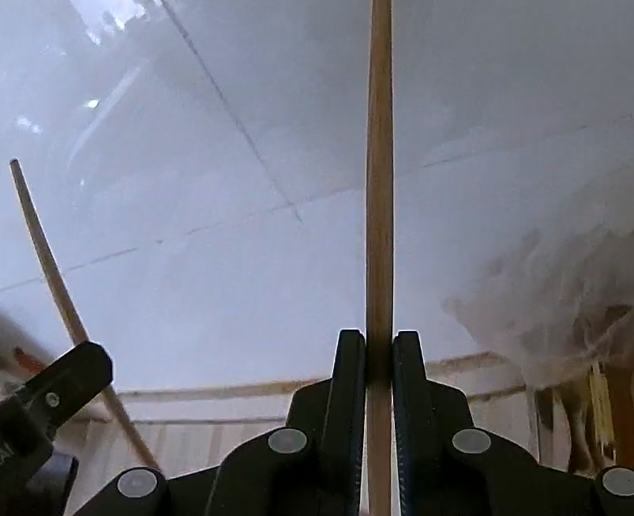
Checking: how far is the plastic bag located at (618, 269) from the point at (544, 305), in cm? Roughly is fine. Straight line: 5 centimeters.
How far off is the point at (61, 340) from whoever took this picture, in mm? I'd estimate 450 millimeters.
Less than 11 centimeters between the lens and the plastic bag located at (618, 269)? No
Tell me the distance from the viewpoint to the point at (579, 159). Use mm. It's 216 millimeters away.
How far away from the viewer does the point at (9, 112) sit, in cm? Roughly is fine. 25 centimeters.
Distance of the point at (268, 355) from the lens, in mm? Somewhere near 397 millimeters.
